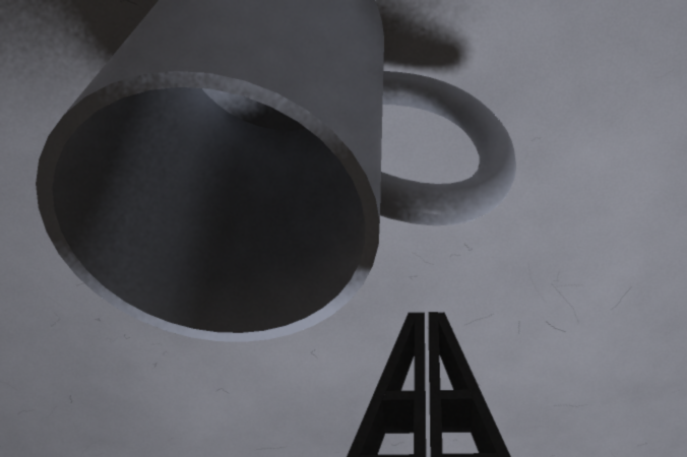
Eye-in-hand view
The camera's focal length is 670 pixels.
From the fingertips, the distance to the mug comes to 0.10 meters.
To be level with the spot at 26,218, the gripper must still advance 0.12 meters.
The spot at 141,376 is located 0.23 meters from the end effector's fingertips.
